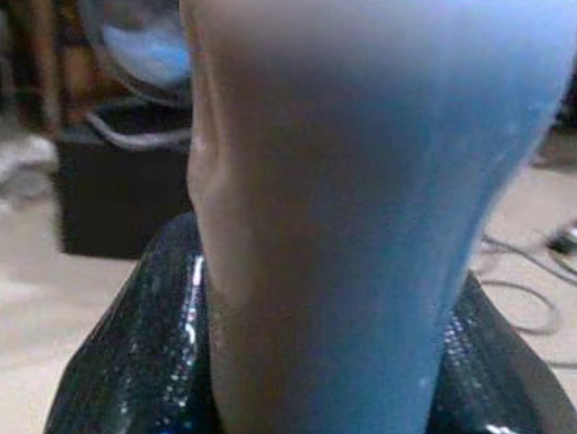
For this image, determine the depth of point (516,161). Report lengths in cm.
6.4 cm
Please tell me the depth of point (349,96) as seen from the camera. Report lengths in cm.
5.3 cm
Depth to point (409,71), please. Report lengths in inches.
2.1 in
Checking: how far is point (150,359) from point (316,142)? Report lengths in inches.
1.0 in
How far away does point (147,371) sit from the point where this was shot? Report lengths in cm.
5.8 cm
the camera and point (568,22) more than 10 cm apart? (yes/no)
No
